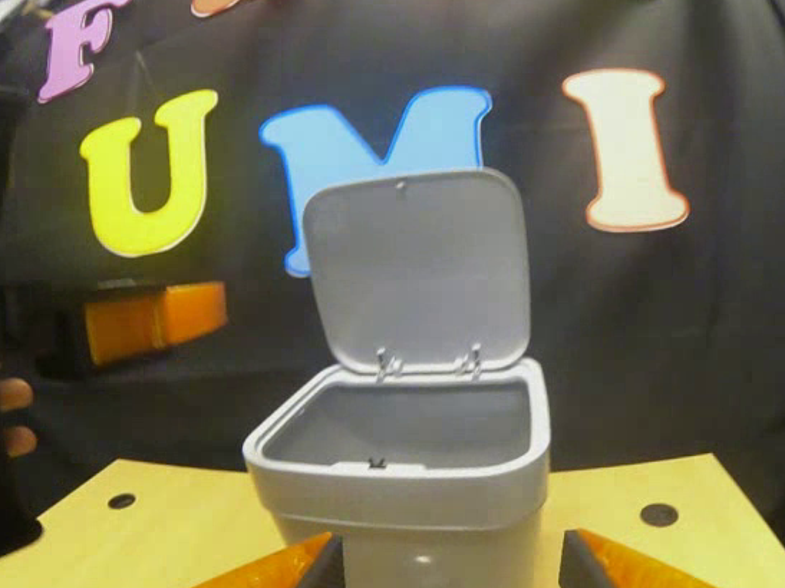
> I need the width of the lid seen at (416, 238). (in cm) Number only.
20.0
